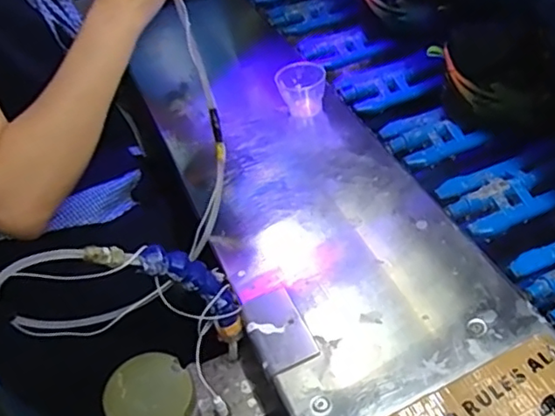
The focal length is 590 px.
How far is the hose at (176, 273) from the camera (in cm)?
49.4
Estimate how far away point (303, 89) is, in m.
0.75
